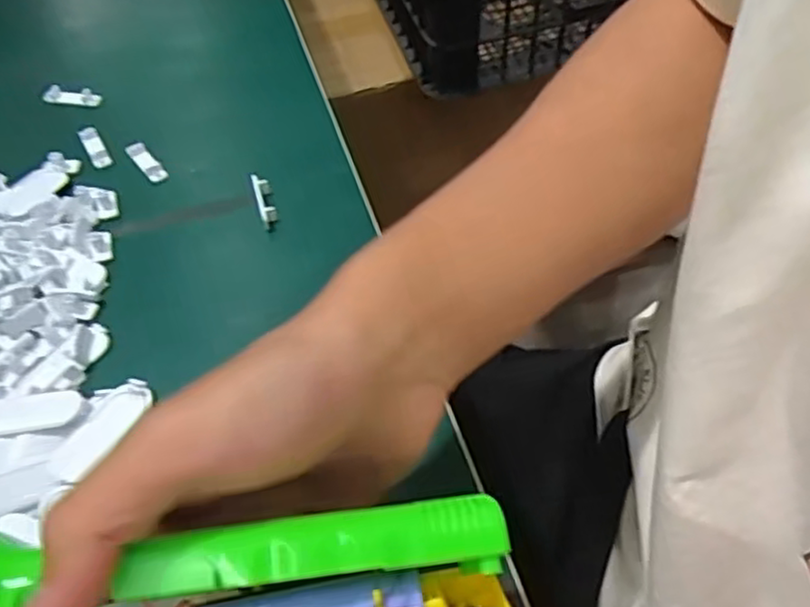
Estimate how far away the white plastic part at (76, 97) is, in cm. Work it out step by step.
Endpoints: (43, 93), (102, 99)
Actual size ≈ 3.9 cm
Apparent size = √((102 - 43)² + (99 - 93)²) = 59 px
Focal length ≈ 690 px
Depth = focal length · actual size / apparent size = 690 · 3.9 / 59 = 45.6 cm
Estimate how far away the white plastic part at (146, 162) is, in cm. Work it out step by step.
Endpoints: (131, 144), (163, 181)
Actual size ≈ 2.9 cm
Apparent size = √((163 - 131)² + (181 - 144)²) = 49 px
Depth = focal length · actual size / apparent size = 690 · 2.9 / 49 = 40.8 cm
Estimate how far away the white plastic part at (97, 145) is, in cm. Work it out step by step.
Endpoints: (84, 127), (105, 168)
Actual size ≈ 2.7 cm
Apparent size = √((105 - 84)² + (168 - 127)²) = 46 px
Depth = focal length · actual size / apparent size = 690 · 2.7 / 46 = 40.5 cm
